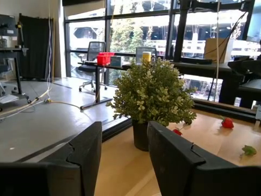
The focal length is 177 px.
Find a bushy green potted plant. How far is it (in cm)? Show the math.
Location: (151, 92)
Edge pixels: (128, 69), (168, 125)
Size in pixels = √((168 − 128)² + (125 − 69)²) = 69 px
Physical size ≈ 15.1 cm
Distance = focal length × physical size / size in pixels = 177 × 15.1 / 69 = 38.7 cm
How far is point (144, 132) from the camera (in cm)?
41.1
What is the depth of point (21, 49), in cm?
291.7
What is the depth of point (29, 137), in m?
2.102
